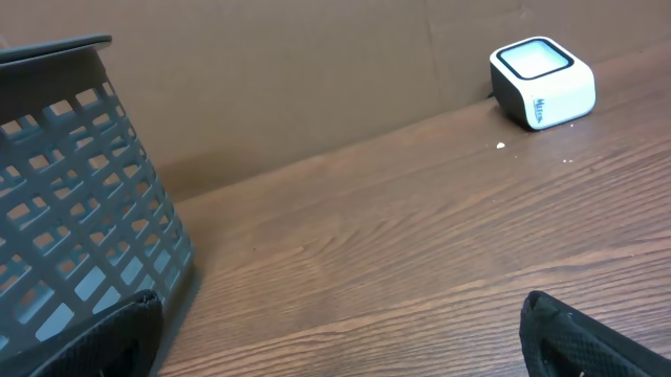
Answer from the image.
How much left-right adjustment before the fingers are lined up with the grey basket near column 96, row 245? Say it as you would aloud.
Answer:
left eight inches
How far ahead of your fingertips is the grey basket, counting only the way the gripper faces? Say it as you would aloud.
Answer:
six inches
